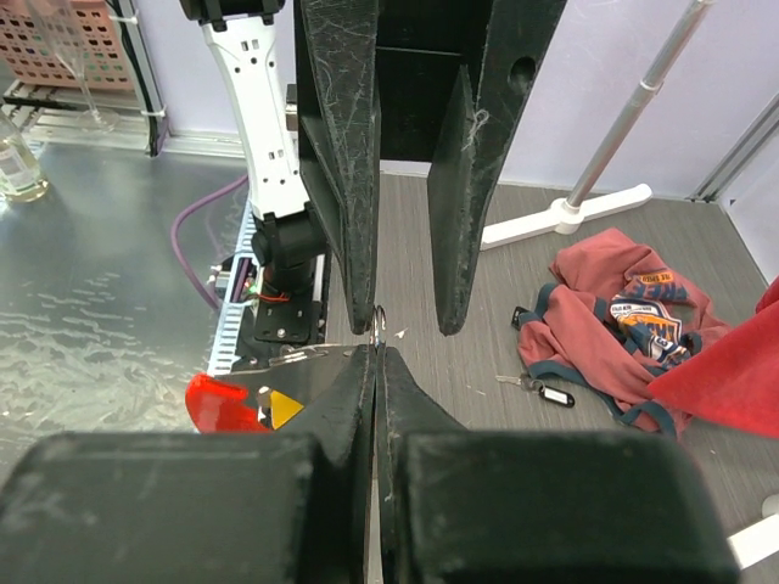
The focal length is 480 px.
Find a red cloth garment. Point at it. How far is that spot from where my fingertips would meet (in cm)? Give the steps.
Where the fingertips would meet: at (375, 354), depth ≈ 14.9 cm
Red cloth garment: at (623, 319), depth ≈ 62.5 cm
Forward = object depth - fingertip depth = 62.5 - 14.9 = 47.6 cm
Right of the fingertips ≈ 31.9 cm
Down from the fingertips ≈ 1.1 cm
Total distance = √(forward² + right² + down²) = √(47.6² + 31.9² + 1.1²) = 57.3 cm
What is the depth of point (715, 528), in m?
0.031
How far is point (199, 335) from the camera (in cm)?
60.2
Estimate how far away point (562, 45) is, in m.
0.703
